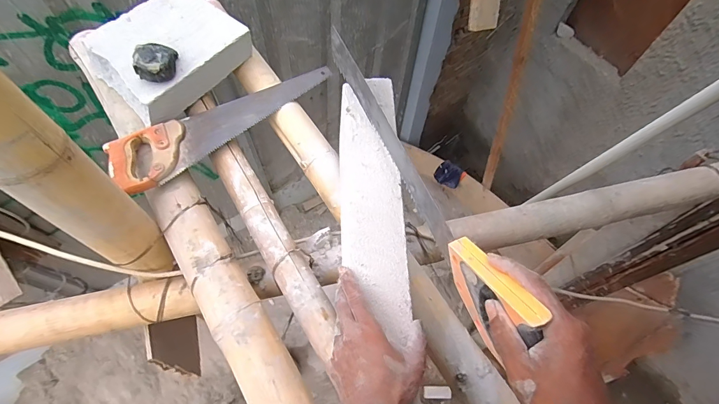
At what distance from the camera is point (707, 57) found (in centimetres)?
166.2

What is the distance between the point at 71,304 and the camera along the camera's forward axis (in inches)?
26.47

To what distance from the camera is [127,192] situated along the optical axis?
2.020 ft

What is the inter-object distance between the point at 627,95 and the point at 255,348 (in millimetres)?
2353

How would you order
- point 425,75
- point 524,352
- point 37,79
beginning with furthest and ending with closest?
1. point 425,75
2. point 37,79
3. point 524,352

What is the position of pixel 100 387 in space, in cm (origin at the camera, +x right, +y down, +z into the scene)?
(-138.8, 99.5, 196.5)

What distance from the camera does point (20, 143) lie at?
0.397 meters

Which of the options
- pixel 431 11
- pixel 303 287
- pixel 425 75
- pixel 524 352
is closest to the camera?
pixel 524 352

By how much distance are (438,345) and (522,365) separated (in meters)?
0.327

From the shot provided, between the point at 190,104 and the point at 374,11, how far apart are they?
1.160m

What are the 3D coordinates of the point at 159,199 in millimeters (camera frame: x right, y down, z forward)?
(-363, -5, 665)

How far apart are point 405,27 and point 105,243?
1671 mm

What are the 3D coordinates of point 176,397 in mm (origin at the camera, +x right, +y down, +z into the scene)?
(-946, 1008, 1894)

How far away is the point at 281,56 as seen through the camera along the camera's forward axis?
1522mm

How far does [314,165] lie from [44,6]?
2.793ft

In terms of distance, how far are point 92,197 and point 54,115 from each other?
0.909 meters

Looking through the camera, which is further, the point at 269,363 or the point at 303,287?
the point at 303,287

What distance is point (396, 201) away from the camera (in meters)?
0.482

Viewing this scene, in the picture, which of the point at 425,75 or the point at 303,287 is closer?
the point at 303,287

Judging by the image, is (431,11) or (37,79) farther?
(431,11)

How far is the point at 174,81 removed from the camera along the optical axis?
2.228 ft

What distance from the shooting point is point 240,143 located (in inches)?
69.57

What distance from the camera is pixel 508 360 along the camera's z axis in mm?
291
